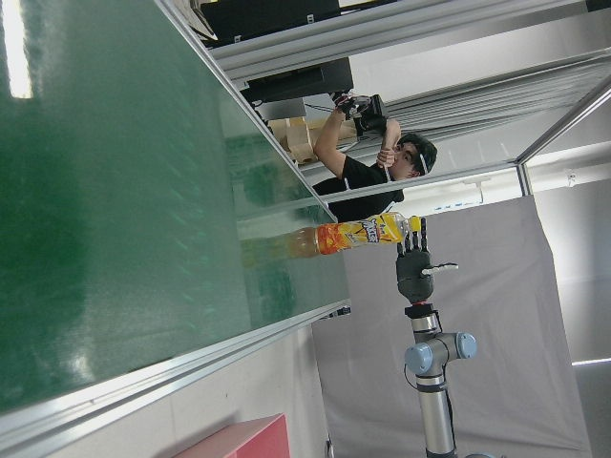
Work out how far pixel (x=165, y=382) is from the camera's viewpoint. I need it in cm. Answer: 24.6
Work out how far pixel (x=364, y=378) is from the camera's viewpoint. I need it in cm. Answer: 170.5
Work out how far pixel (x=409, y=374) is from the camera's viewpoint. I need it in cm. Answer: 167.1
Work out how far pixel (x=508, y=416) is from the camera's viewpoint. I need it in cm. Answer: 158.8
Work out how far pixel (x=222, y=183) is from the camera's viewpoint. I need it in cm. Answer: 39.8
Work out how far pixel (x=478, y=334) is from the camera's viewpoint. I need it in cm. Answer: 163.8
